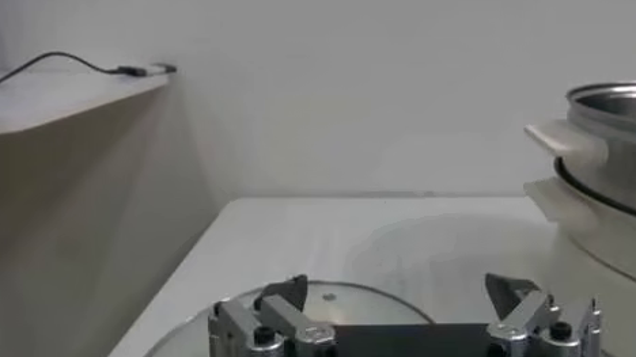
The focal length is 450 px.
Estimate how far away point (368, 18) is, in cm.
67.4
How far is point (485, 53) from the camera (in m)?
0.690
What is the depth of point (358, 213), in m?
0.705
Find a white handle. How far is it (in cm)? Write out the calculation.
Position in the image: (566, 211)
Edge pixels: (548, 219), (573, 192)
Size in the image = √((573 − 548)² + (219 − 192)²) = 37 px
Actual size ≈ 3.4 cm
Depth = focal length × actual size / size in the image = 450 × 3.4 / 37 = 41.4 cm
